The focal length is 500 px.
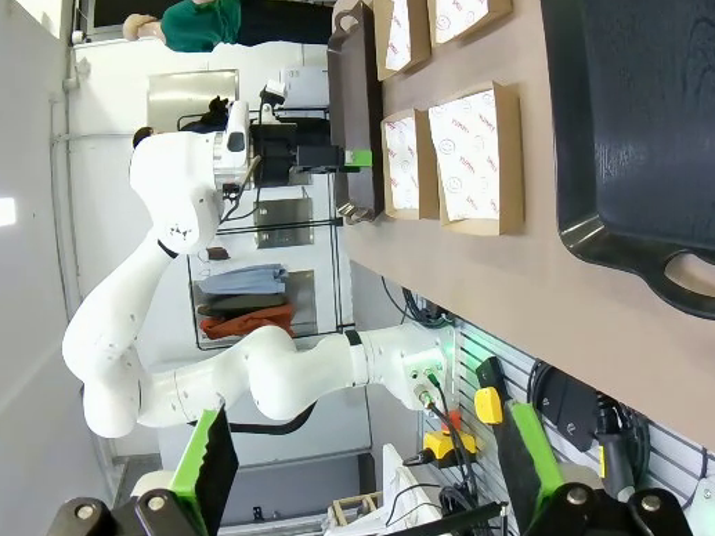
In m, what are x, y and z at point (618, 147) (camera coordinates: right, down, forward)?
(0.184, -0.086, 0.313)

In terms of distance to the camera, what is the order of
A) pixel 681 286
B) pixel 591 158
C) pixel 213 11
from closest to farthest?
pixel 681 286 < pixel 591 158 < pixel 213 11

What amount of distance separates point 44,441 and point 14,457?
18.75 inches

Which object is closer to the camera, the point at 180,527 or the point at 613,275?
the point at 180,527

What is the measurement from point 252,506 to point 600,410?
16.355 feet

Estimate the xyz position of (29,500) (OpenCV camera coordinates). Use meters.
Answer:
(-1.914, 1.353, 2.255)

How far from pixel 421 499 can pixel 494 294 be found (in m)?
0.718

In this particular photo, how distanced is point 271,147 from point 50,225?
3505 millimetres

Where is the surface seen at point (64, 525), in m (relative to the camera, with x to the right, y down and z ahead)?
(-0.061, 0.054, 0.082)

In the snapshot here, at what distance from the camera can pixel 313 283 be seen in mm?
4612

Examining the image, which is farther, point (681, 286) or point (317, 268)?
point (317, 268)

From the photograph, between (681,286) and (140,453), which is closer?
(681,286)

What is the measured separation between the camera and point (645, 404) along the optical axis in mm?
316

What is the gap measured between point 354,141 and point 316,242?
3.631 metres

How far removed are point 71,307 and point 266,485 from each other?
2.617 m

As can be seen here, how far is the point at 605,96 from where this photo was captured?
1.042 feet

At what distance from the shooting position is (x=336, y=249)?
461.7cm

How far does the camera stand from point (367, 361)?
0.980 meters

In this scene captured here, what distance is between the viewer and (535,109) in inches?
16.32

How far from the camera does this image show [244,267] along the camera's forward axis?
4.460m

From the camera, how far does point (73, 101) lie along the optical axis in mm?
3708

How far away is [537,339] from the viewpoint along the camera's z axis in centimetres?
45.4

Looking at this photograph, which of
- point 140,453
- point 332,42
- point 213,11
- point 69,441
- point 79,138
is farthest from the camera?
point 140,453
